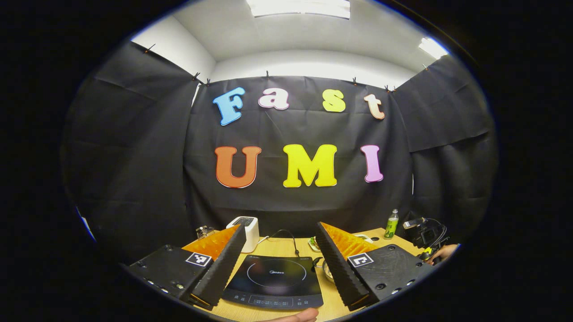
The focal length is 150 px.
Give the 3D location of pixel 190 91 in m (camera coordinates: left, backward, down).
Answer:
(0.778, -0.843, -0.674)

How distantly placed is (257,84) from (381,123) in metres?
1.127

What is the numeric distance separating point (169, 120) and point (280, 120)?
0.805 metres

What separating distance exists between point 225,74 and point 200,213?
1.839m

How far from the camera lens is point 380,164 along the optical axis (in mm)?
940

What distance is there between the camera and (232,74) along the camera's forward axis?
1.427 m

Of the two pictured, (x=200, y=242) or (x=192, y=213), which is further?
(x=192, y=213)

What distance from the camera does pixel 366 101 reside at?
1.016 meters

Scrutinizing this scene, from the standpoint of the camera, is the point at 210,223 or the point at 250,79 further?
the point at 250,79

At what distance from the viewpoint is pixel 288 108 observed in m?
0.996

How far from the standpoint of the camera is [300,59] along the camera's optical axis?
4.182 ft

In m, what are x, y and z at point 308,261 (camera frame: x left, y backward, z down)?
(-0.090, -0.434, 0.445)

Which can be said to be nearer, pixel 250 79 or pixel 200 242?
pixel 200 242

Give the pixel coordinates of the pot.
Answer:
(326,268)

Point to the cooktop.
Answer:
(273, 279)

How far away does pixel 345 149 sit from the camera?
956 mm

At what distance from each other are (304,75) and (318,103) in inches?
15.40

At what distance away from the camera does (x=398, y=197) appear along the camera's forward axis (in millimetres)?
887

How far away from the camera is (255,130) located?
96.0 centimetres
